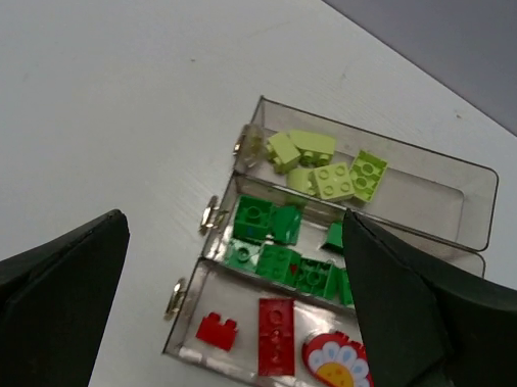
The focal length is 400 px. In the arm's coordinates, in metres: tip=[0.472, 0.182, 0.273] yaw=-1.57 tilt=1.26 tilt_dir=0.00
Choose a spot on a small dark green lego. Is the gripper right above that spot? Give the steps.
Small dark green lego: pixel (279, 261)
Spot straight below the gripper: (246, 288)
Offset right in the image ≈ 0.030 m
Offset up in the image ≈ 0.021 m
Image right, in the arm's axes = (cos(yaw), sin(yaw)) = (cos(-1.57), sin(-1.57)) = (0.001, -1.000)
Image up, in the arm's axes = (-sin(yaw), cos(yaw)) = (1.000, 0.001)
Move = offset right × image right + offset up × image up = 0.030 × (0.001, -1.000) + 0.021 × (1.000, 0.001) = (0.021, -0.030) m
Target = tip + move = (0.472, 0.182) + (0.021, -0.030) = (0.493, 0.152) m
Length of the move = √(0.021² + (-0.030)²) = 0.037 m
Lined up (within 0.02 m)? 0.037 ≥ 0.02, so no
